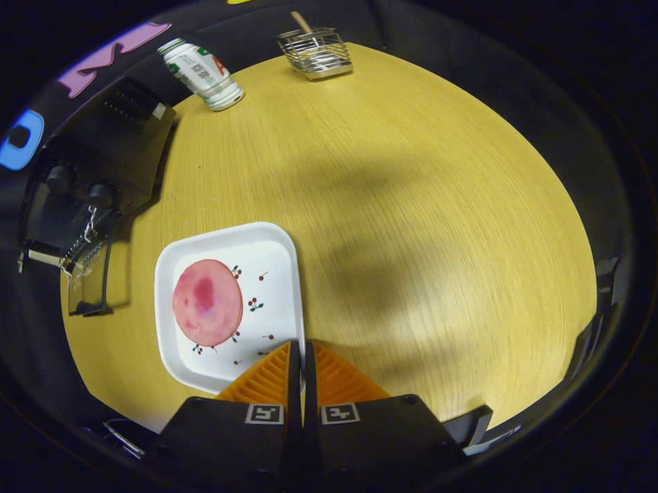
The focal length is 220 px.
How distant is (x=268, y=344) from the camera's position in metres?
0.15

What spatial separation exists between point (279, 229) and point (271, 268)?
0.04 meters

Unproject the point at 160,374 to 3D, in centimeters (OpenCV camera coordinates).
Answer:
(-19.9, 17.7, 16.8)

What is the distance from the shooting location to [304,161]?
19.7cm

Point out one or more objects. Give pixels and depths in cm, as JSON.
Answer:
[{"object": "food", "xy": [207, 302], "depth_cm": 17.1}, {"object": "plate", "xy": [279, 236], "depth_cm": 16.9}]

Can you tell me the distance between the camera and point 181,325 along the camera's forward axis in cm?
17.1

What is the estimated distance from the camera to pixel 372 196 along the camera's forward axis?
0.17 metres

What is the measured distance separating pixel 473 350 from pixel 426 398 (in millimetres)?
55

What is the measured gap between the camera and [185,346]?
166mm

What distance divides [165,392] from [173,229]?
238 mm

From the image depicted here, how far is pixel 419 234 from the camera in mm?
158

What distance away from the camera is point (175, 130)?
294 millimetres

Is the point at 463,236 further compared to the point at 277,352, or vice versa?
the point at 463,236

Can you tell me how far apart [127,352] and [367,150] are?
0.42m

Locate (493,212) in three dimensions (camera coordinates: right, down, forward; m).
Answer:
(0.137, -0.033, 0.148)

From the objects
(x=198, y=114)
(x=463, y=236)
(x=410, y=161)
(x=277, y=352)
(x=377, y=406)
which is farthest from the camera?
(x=198, y=114)

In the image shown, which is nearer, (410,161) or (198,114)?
(410,161)

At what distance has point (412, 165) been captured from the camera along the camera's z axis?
0.17m
